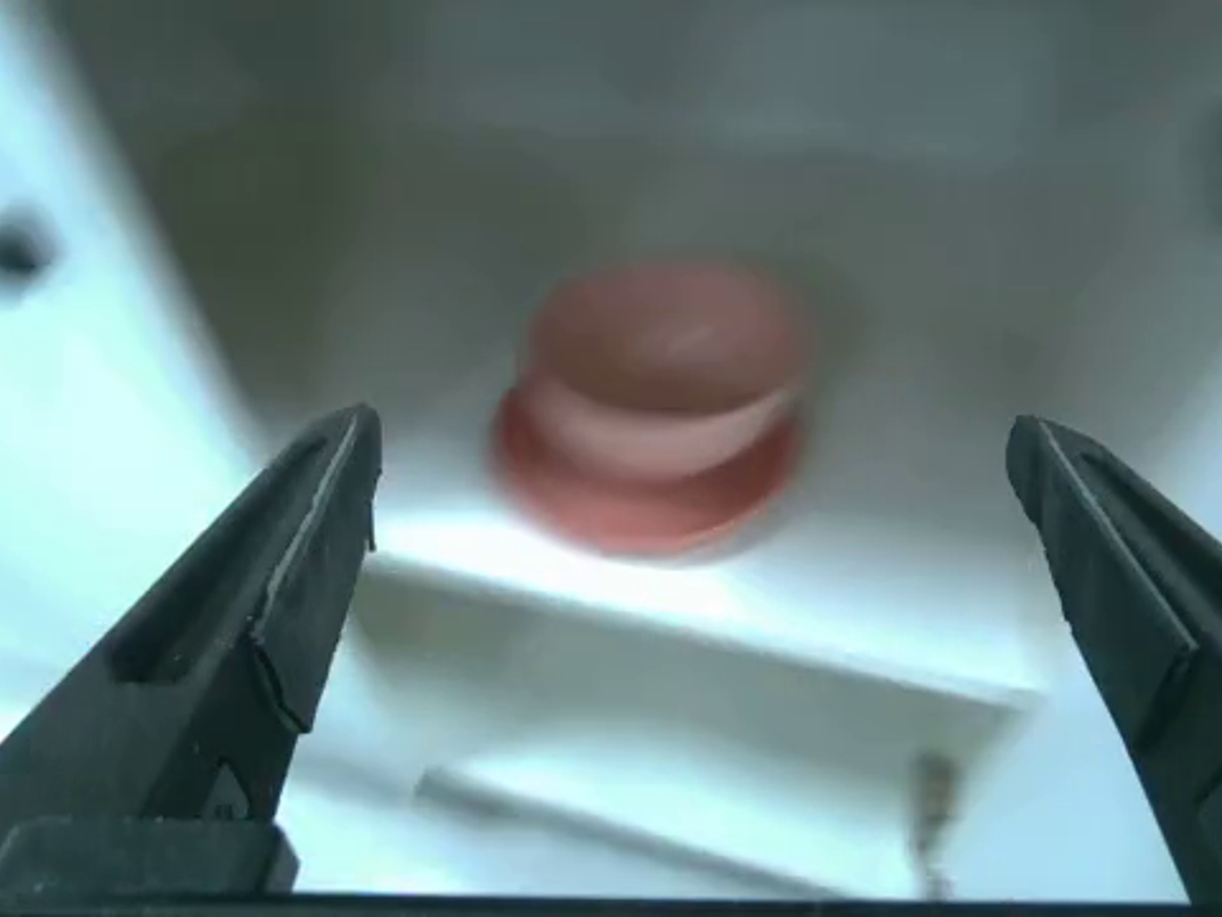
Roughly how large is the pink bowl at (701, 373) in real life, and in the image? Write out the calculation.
Actual span ≈ 14.5 cm
Edge pixels: (525, 373), (800, 373)
Span in pixels = 800 - 525 = 275 px
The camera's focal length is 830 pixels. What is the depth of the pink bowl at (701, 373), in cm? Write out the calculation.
Depth = focal length · actual span / span in pixels = 830 · 14.5 / 275 = 43.8 cm
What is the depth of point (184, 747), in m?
0.070
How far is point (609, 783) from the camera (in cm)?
63.9
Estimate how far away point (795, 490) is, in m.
0.465
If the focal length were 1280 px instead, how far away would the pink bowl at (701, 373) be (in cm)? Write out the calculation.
Depth = focal length · actual span / span in pixels = 1280 · 14.5 / 275 = 67.5 cm
